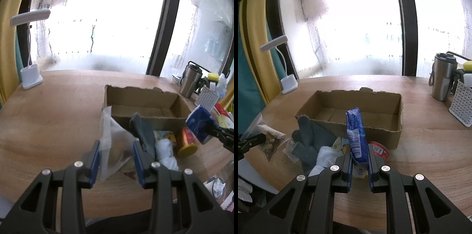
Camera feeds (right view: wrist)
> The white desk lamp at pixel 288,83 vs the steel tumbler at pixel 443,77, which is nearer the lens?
steel tumbler
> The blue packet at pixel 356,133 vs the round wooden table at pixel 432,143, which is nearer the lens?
blue packet
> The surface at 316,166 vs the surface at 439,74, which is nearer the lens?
surface at 316,166
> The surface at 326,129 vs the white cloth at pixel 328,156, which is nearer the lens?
white cloth at pixel 328,156
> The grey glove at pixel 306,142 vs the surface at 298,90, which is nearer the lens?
grey glove at pixel 306,142
